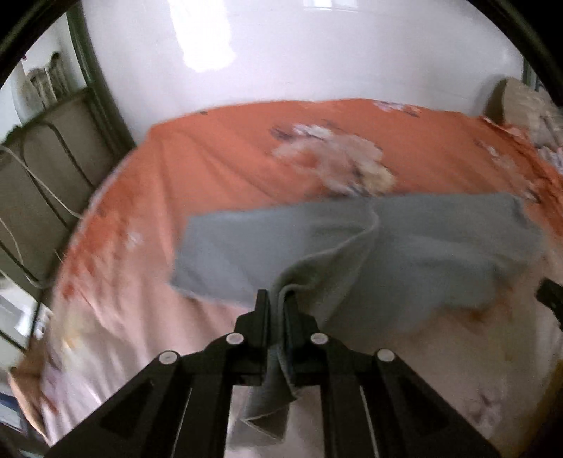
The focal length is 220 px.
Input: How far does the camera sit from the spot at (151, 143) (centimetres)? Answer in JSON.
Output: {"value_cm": 43.7}
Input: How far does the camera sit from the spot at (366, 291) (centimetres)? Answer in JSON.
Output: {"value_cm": 20.9}
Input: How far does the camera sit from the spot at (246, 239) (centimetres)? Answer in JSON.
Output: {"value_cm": 27.8}
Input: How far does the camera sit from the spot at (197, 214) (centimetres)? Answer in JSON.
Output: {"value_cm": 31.7}
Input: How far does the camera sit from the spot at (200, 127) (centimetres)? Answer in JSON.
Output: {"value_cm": 44.8}
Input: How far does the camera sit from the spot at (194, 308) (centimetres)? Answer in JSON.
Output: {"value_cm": 22.1}
